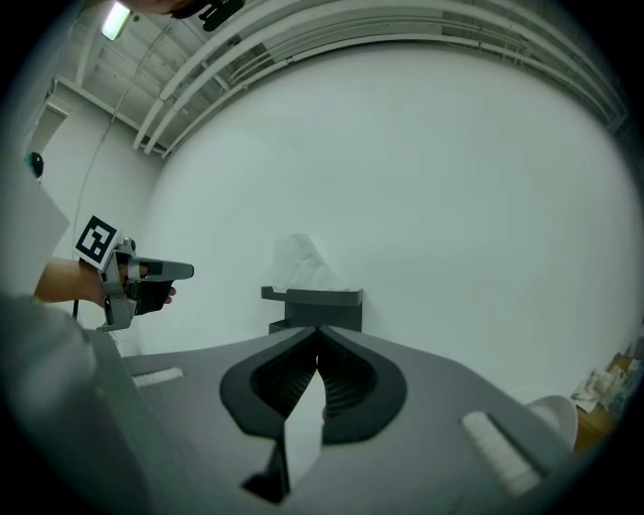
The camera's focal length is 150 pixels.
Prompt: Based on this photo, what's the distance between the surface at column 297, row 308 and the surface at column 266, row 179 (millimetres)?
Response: roughly 398 millimeters

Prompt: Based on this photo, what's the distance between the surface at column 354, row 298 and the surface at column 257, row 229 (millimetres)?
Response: roughly 334 millimeters

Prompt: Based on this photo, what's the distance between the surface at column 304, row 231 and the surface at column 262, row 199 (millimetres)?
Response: roughly 189 millimeters

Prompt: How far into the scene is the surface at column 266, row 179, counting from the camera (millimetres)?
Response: roughly 440 millimeters

